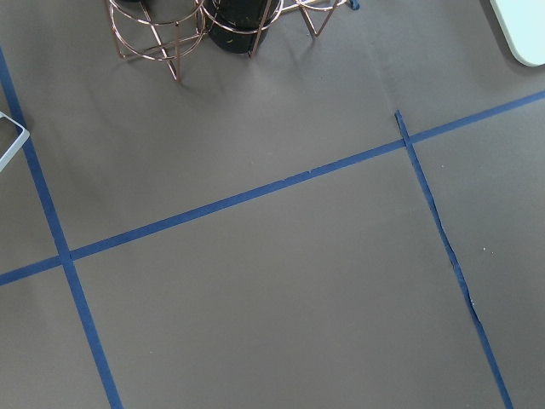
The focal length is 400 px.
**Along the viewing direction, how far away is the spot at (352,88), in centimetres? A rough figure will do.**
About 48 centimetres from the camera.

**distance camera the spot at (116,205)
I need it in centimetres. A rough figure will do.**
It's roughly 40 centimetres from the lens.

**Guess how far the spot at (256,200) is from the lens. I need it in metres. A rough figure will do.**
Maybe 0.43 metres.

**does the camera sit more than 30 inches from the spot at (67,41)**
no

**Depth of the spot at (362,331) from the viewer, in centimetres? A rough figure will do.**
Close to 44 centimetres.

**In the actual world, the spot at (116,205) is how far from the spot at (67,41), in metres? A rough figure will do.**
Approximately 0.18 metres.

